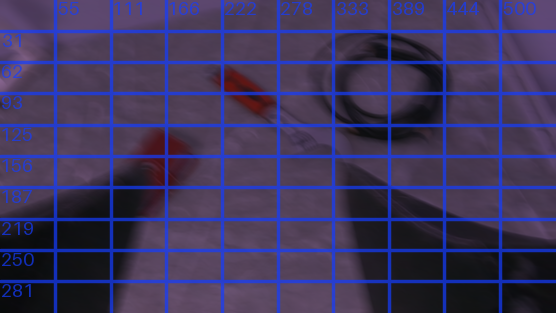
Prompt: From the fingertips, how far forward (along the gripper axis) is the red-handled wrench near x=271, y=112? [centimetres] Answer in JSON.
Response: {"value_cm": 23.2}

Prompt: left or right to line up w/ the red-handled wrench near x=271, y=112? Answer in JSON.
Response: {"value": "right"}

